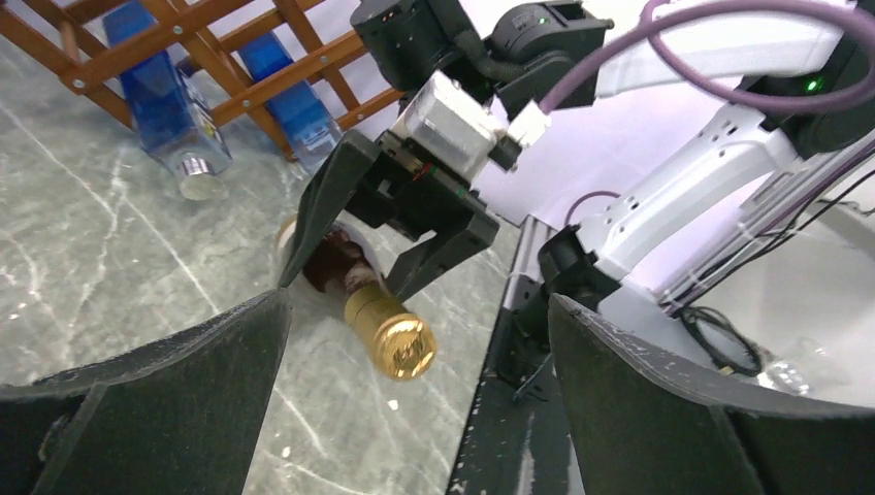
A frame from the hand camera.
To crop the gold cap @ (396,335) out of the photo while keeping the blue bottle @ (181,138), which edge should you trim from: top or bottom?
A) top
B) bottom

B) bottom

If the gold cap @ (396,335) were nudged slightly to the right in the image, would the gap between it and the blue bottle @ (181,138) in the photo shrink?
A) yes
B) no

B) no

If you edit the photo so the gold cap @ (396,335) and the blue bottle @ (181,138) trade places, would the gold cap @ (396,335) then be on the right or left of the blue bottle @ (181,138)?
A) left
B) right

A) left

